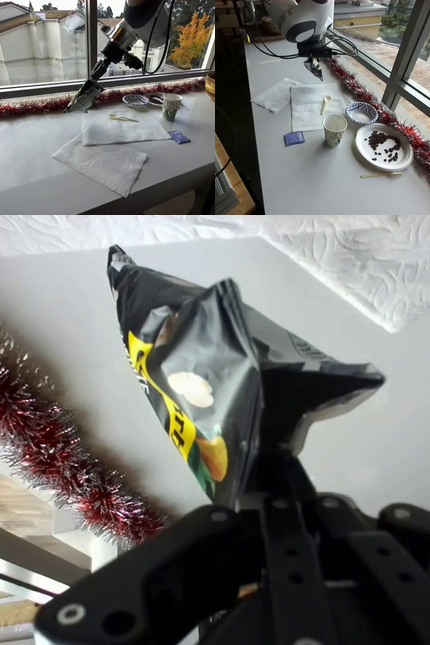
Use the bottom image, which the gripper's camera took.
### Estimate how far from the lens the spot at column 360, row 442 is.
approximately 56.5 cm

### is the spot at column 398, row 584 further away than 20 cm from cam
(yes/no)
no

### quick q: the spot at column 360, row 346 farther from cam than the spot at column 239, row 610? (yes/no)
yes

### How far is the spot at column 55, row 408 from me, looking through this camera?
approximately 43.3 cm

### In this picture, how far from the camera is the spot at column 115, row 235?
approximately 28.5 cm

